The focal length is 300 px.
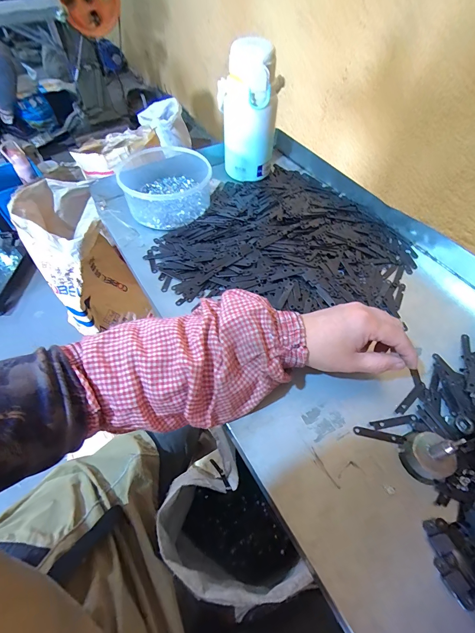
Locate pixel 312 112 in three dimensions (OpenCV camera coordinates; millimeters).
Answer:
(355, -962, 1425)

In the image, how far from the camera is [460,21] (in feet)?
2.915

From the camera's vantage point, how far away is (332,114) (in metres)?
1.357

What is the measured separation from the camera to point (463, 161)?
1.009 metres

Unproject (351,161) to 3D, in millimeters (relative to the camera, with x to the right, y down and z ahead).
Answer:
(515, -701, 1366)

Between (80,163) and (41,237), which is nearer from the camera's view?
(41,237)

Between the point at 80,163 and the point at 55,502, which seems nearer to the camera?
the point at 55,502

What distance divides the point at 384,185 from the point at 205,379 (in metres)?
1.357

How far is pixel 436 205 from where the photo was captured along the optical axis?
1.142 meters

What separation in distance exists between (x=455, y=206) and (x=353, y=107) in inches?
23.96

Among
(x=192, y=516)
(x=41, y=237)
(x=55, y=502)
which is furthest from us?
(x=41, y=237)

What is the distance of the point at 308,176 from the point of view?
0.598 meters

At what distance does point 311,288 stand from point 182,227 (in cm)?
23.8

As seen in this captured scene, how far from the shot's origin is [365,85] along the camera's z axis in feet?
3.994

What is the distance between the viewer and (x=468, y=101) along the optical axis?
0.926m

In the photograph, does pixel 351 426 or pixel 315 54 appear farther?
pixel 315 54

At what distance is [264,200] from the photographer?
0.534 meters

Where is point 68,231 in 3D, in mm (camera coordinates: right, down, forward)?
(-626, -314, 1118)

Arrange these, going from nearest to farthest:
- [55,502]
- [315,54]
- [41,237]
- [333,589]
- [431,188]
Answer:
[333,589] < [55,502] < [41,237] < [431,188] < [315,54]

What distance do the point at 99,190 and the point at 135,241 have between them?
133mm

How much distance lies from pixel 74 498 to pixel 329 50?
1720 millimetres

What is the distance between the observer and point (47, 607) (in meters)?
0.227

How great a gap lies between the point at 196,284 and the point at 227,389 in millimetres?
187
